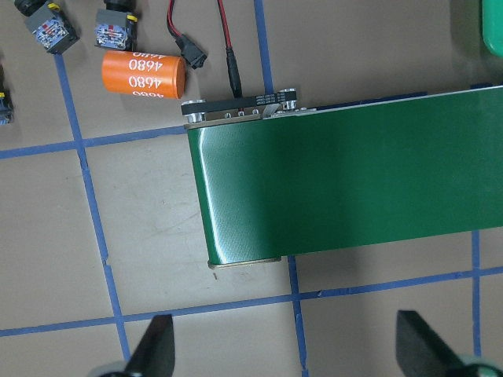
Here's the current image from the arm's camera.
<question>Please report the left/right offset of the plain orange cylinder @ (137,74) from the gripper.
[a] 0.138 meters to the right
[b] 0.138 meters to the left</question>
<answer>b</answer>
<question>Tell me the along-axis distance from the gripper's tips to the plain orange cylinder @ (137,74).
[a] 0.245 meters
[b] 0.135 meters
[c] 0.075 meters</question>
<answer>a</answer>
